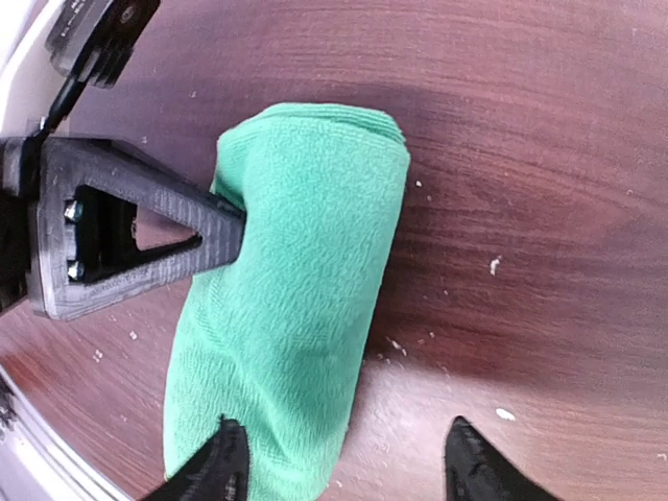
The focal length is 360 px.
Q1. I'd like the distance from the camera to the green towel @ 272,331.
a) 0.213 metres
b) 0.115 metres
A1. b)

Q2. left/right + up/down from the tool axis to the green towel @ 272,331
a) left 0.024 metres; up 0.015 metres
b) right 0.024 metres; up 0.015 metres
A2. a)

